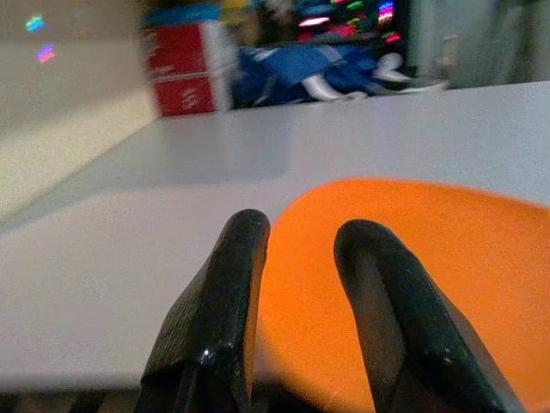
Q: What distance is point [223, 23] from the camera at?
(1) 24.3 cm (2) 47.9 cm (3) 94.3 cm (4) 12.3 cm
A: (3)
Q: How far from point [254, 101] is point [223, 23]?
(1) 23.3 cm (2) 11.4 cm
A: (1)
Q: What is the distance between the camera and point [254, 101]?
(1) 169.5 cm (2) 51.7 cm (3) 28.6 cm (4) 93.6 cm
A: (4)
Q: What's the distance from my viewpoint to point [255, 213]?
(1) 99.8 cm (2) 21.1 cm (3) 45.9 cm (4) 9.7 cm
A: (4)
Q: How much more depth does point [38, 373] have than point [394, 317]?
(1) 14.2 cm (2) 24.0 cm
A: (1)
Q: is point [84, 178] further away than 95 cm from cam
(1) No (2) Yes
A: (1)
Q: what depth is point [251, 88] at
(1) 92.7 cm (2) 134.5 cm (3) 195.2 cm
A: (1)
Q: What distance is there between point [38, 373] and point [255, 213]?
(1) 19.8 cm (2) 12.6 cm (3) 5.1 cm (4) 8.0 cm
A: (1)
